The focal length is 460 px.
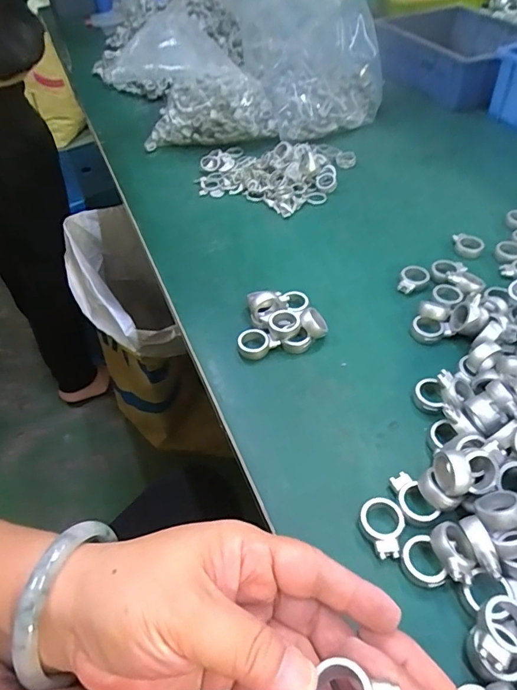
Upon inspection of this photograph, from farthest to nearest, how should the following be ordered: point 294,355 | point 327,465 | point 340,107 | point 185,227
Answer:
1. point 340,107
2. point 185,227
3. point 294,355
4. point 327,465

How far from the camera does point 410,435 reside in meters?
0.329

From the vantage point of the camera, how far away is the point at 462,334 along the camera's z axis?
14.71 inches

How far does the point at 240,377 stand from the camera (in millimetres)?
367

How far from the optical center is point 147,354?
0.722 metres

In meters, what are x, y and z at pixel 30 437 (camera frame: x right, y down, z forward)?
(-0.593, 0.241, 1.208)

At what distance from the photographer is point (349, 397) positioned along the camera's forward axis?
354 mm

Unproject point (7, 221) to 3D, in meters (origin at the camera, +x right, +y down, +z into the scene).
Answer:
(-0.542, -0.268, 1.004)

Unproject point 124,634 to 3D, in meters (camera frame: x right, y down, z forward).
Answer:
(-0.049, 0.106, 0.169)

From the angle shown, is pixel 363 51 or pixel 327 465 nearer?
pixel 327 465

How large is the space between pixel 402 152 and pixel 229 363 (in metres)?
0.423

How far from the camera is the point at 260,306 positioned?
1.278 feet

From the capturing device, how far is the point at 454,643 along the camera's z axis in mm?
241

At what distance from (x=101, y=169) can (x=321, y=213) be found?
76.7cm

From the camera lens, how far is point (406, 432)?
33.1 centimetres

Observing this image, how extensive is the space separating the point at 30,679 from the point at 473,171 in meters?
0.627

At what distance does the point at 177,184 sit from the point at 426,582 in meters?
0.495

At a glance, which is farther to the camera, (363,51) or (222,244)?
(363,51)

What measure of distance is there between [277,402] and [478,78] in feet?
1.961

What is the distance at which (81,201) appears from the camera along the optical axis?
42.33 inches

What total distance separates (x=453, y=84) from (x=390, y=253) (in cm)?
38.1

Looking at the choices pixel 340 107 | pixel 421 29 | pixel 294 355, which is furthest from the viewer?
pixel 421 29
